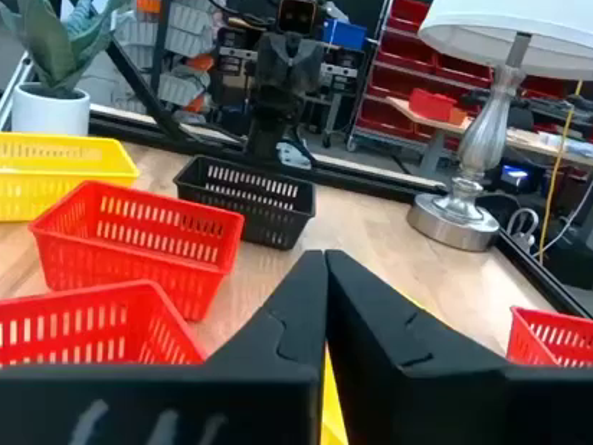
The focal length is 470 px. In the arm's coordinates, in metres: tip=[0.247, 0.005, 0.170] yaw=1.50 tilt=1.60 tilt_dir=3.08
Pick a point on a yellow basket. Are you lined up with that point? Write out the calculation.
Yellow basket: pixel (13, 198)
Where the gripper would land if it went straight down: below the picture
Offset right in the picture ≈ -0.225 m
Offset up in the picture ≈ 0.304 m
Picture right, in the arm's axes = (cos(yaw), sin(yaw)) = (cos(1.50), sin(1.50)) = (0.071, 0.997)
Picture up, in the arm's axes = (-sin(yaw), cos(yaw)) = (-0.997, 0.071)
Move = offset right × picture right + offset up × picture up = -0.225 × (0.071, 0.997) + 0.304 × (-0.997, 0.071) = (-0.319, -0.203) m
New position = tip + move = (0.247, 0.005) + (-0.319, -0.203) = (-0.072, -0.198) m
Distance to move = √((-0.319)² + (-0.203)²) = 0.378 m
Lined up (within 0.02 m)? 0.378 ≥ 0.02, so no
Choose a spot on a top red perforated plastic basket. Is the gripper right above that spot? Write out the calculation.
Top red perforated plastic basket: pixel (97, 257)
Where the gripper would land if it went straight down: below the picture
Offset right in the picture ≈ -0.115 m
Offset up in the picture ≈ 0.207 m
Picture right, in the arm's axes = (cos(yaw), sin(yaw)) = (cos(1.50), sin(1.50)) = (0.071, 0.997)
Picture up, in the arm's axes = (-sin(yaw), cos(yaw)) = (-0.997, 0.071)
Move = offset right × picture right + offset up × picture up = -0.115 × (0.071, 0.997) + 0.207 × (-0.997, 0.071) = (-0.215, -0.100) m
New position = tip + move = (0.247, 0.005) + (-0.215, -0.100) = (0.032, -0.095) m
Distance to move = √((-0.215)² + (-0.100)²) = 0.237 m
Lined up (within 0.02 m)? 0.237 ≥ 0.02, so no
